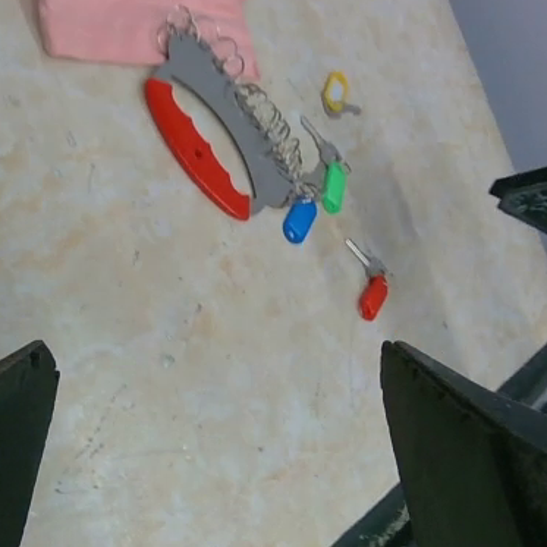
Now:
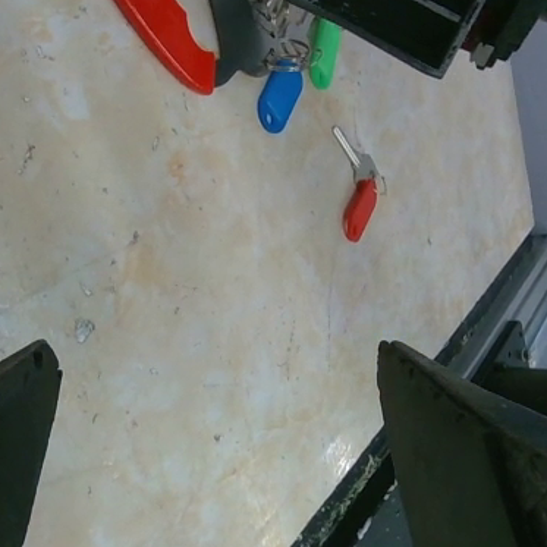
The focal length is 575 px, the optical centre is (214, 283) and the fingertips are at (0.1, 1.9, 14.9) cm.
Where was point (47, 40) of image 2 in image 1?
[146, 195]
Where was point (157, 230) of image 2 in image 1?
[214, 304]
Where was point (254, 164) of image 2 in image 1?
[282, 264]
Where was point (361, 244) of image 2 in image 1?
[376, 323]
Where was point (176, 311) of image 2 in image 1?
[228, 356]
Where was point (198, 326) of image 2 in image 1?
[244, 368]
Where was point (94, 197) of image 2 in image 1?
[174, 281]
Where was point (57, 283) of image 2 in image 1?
[152, 331]
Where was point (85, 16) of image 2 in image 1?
[168, 181]
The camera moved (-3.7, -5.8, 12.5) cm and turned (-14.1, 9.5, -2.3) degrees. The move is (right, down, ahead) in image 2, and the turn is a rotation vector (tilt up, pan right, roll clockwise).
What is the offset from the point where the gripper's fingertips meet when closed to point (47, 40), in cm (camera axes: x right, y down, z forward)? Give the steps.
Match in image 1: (146, 195)
Lens distortion: small, but the parallax is too slight for a reliable depth
Depth by eye ≈ 20.6 cm
Right of the camera = (x - centre x) × depth / focal length = (47 - 214) × 20.6 / 575 = -6.0 cm
Down from the camera = (y - centre y) × depth / focal length = (40 - 283) × 20.6 / 575 = -8.7 cm
From the fingertips = (right, down, depth) - fingertips = (-6.0, -8.7, 20.6) - (0.1, 1.9, 14.9) = (-6.1, -10.6, 5.7) cm
Between the fingers? no
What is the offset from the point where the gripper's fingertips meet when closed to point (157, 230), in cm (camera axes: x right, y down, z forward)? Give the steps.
Match in image 1: (214, 304)
Lens distortion: small
Without the rotation = (214, 304) rotated by (14.1, -9.5, 2.3) degrees = (118, 158)
Parallax in y = 158 - 230 = -72 px
Pixels from centre = 158 - 283 = -125 px
Depth = (focal length × move down - pixels from centre × move ahead) / parallax = (575 × (-5.8) - (-125) × 12.5) / (-72) = (-3335 - (-1562.5)) / (-72) = -1772.5 / (-72) = 24.6 cm
Right of the camera = (x - centre x) × depth / focal length = (157 - 214) × 24.6 / 575 = -2.4 cm
Down from the camera = (y - centre y) × depth / focal length = (230 - 283) × 24.6 / 575 = -2.3 cm
From the fingertips = (right, down, depth) - fingertips = (-2.4, -2.3, 24.6) - (0.1, 1.9, 14.9) = (-2.5, -4.2, 9.7) cm
Between the fingers? no
